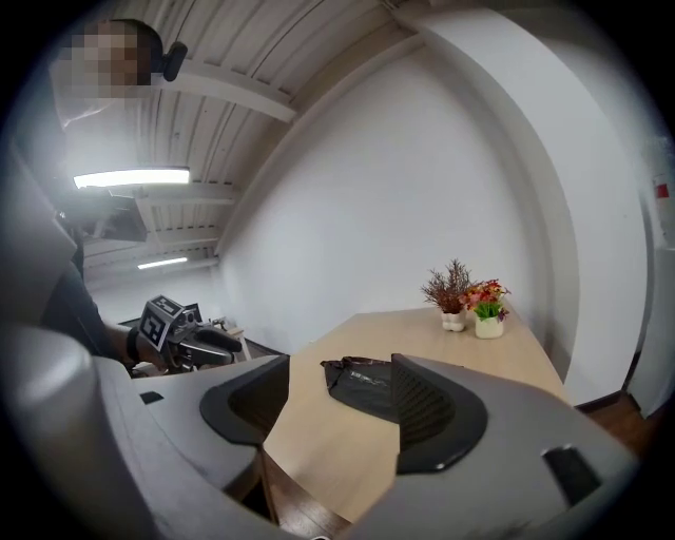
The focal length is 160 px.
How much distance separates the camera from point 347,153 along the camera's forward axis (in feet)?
3.68

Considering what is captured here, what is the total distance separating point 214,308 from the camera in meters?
3.93

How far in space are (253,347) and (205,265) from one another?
9.072ft

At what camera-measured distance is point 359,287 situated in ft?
4.19

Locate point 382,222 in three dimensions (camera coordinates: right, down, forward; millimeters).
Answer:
(304, -346, 1078)

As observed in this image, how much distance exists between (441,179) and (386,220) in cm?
44.7

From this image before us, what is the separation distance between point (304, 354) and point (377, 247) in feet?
2.79

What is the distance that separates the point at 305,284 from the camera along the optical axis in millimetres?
1670

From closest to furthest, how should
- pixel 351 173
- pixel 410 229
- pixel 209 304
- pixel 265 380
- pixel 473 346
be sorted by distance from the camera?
pixel 265 380
pixel 473 346
pixel 410 229
pixel 351 173
pixel 209 304

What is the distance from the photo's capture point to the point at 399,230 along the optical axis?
102.0cm

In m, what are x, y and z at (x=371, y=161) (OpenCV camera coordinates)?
(0.240, -0.807, 1.030)

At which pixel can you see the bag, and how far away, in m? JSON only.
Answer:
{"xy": [359, 383], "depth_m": 0.441}

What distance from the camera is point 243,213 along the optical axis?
7.700ft

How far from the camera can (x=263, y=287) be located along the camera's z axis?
2.26 metres

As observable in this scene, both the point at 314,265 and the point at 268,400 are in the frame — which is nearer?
the point at 268,400

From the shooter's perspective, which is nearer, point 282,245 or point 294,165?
point 294,165

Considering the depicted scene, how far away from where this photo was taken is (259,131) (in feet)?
4.73

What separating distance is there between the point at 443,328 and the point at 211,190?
3.12 metres
